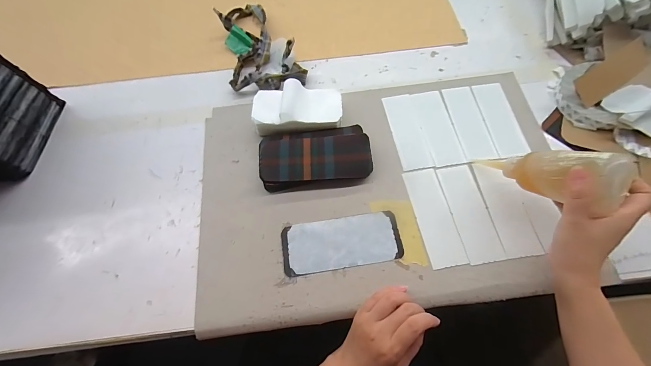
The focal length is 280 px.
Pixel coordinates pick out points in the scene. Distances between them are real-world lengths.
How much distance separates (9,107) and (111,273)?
315 mm

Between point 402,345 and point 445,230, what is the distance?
0.17 m

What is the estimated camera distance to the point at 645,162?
415 millimetres

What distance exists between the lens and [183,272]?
15.19 inches

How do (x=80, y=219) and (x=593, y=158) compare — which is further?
(x=80, y=219)

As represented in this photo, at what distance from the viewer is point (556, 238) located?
318 millimetres

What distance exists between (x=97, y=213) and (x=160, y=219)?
109 mm

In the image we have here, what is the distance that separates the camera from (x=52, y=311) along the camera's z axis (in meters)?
0.36

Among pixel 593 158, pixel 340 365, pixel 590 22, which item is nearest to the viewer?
pixel 593 158

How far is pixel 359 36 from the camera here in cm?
56.9

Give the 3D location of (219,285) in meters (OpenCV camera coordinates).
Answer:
(-0.144, 0.140, 0.376)

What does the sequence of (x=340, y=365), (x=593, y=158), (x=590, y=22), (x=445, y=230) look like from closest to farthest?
1. (x=593, y=158)
2. (x=340, y=365)
3. (x=445, y=230)
4. (x=590, y=22)

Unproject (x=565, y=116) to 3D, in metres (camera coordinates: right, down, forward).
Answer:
(0.401, -0.112, 0.462)

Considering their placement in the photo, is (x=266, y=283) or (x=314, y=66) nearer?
(x=266, y=283)

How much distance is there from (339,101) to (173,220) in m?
0.32

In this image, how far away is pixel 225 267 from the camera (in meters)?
0.39

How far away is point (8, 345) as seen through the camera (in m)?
0.34

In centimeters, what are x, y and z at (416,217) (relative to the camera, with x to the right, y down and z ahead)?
(13.4, 5.1, 40.7)

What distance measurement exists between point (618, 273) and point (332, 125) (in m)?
0.43

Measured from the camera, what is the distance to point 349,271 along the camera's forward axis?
1.239 feet

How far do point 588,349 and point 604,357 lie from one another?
1.3cm

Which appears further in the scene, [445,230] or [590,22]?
[590,22]

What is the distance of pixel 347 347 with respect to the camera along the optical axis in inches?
14.05
